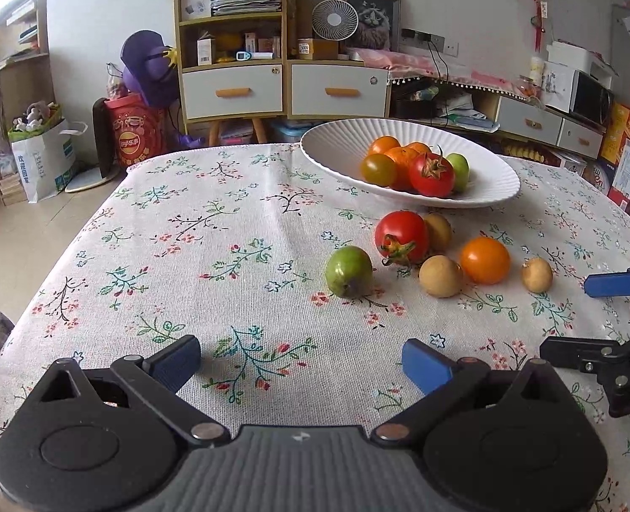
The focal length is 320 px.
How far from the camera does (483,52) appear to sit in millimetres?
1181

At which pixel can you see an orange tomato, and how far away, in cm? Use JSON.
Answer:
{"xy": [485, 260], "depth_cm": 18.3}

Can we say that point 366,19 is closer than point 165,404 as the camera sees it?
No

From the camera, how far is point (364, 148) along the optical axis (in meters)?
0.325

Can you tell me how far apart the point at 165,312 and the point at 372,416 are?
12.6 centimetres

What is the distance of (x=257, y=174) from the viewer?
1.016 feet

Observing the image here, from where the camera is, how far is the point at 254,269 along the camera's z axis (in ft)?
0.651

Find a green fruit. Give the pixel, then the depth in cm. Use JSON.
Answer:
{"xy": [348, 271], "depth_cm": 17.0}

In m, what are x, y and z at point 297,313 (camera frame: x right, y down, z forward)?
(-0.009, 0.032, 0.171)

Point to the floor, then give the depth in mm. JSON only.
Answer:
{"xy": [52, 221], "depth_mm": 877}

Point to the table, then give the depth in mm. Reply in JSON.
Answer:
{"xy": [183, 241], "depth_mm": 220}

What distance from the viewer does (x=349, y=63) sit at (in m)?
0.984

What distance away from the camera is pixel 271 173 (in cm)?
30.5

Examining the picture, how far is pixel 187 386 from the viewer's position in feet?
0.428

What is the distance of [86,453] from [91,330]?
0.138m

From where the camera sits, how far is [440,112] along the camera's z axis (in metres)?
1.133

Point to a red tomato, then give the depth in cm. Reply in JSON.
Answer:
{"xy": [401, 236], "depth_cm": 19.2}

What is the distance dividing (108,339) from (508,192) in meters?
0.302

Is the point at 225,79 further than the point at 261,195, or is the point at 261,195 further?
the point at 225,79

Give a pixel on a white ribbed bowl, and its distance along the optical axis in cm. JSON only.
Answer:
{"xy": [335, 146], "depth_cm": 30.7}

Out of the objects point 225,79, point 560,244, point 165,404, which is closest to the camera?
point 165,404

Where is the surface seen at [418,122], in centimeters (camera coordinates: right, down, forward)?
(42.1, -54.0, 114.4)

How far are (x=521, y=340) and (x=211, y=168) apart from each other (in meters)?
0.334
